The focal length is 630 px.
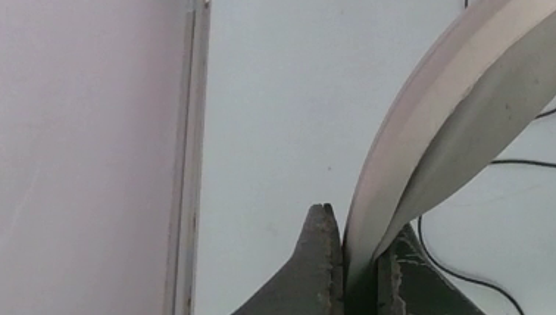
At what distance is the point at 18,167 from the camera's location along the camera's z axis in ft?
1.858

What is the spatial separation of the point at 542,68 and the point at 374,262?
0.154ft

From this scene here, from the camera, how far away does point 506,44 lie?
10.3 centimetres

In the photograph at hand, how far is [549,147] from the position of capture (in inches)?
17.97

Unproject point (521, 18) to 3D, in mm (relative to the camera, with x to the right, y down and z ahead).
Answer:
(41, -24, 102)

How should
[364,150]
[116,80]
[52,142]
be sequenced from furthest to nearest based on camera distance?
[116,80], [52,142], [364,150]

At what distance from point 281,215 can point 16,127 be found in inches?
9.29

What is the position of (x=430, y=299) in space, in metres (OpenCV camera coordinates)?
(0.022, 0.021, 0.090)

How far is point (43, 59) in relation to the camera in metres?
0.613

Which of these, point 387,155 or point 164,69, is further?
point 164,69

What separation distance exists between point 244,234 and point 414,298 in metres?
0.498

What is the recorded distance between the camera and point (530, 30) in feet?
0.336

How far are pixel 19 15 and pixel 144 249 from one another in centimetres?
24.8

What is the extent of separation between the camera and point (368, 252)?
0.357ft

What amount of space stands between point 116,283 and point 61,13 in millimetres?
264

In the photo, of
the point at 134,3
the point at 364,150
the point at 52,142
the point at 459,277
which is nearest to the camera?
the point at 459,277

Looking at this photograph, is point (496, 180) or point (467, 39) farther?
point (496, 180)

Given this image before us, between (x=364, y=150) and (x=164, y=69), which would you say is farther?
(x=164, y=69)

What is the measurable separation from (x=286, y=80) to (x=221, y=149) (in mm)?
93

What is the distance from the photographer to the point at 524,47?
10.6 cm

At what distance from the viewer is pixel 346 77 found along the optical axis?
1.925ft

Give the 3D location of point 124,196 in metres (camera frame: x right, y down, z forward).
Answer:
(-0.149, 0.038, 0.658)

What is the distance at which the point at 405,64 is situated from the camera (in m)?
0.556
